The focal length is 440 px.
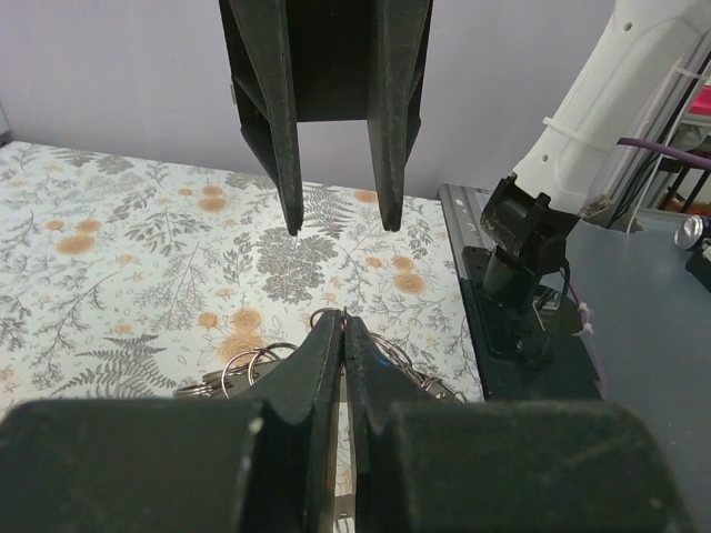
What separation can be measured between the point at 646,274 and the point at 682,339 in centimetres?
13.2

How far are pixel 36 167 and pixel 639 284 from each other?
899mm

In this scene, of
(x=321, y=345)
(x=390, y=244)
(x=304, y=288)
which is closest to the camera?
(x=321, y=345)

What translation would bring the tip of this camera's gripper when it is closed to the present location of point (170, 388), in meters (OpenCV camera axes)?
(-0.153, 0.085, 0.231)

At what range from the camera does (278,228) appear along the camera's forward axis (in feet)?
1.98

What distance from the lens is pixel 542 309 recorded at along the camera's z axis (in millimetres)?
522

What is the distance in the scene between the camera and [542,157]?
0.42 metres

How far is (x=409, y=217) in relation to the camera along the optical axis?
67.2 cm

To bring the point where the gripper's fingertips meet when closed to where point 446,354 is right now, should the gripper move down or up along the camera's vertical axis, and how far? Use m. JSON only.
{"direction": "down", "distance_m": 0.070}

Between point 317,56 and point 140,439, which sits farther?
point 317,56

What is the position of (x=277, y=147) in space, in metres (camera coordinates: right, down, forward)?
(-0.022, -0.038, 0.135)

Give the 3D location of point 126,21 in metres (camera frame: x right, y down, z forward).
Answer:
(-0.321, -0.362, 0.625)

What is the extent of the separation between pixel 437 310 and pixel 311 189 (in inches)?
12.16

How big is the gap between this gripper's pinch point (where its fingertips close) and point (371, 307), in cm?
35.1

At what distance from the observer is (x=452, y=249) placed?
61.6 centimetres

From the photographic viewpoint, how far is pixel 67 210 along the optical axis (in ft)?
1.88

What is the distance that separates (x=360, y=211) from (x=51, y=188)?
443mm

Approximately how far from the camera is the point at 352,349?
0.11m

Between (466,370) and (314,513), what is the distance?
1.308 feet

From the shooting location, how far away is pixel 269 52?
0.14 meters

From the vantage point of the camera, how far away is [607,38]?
1.189 feet

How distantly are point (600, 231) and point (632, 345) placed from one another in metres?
0.28

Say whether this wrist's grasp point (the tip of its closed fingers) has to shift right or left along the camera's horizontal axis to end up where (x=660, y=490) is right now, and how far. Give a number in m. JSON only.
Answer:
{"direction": "right", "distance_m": 0.023}

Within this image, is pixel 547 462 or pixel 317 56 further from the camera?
pixel 317 56

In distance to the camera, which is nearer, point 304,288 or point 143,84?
point 304,288

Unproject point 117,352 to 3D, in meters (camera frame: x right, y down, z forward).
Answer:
(-0.214, 0.076, 0.403)

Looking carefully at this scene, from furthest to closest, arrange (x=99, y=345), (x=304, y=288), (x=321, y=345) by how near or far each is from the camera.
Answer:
(x=304, y=288), (x=99, y=345), (x=321, y=345)
